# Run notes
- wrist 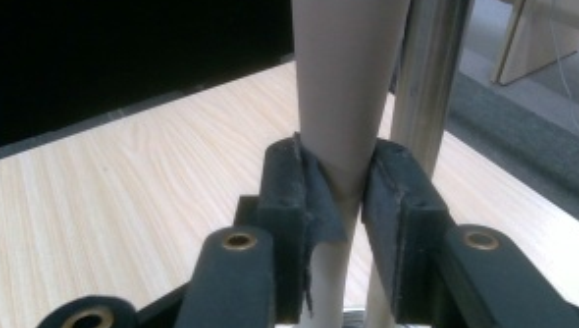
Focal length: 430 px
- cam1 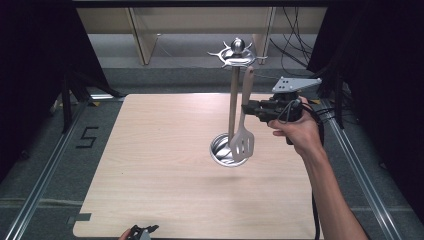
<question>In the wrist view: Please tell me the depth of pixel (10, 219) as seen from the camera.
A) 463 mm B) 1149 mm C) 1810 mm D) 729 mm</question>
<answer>A) 463 mm</answer>
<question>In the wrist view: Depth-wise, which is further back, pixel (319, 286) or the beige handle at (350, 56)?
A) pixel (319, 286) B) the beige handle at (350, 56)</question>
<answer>A) pixel (319, 286)</answer>
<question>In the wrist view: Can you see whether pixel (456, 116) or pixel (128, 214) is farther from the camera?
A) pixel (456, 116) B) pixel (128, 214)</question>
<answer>A) pixel (456, 116)</answer>
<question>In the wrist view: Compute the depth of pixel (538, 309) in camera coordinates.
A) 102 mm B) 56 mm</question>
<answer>B) 56 mm</answer>
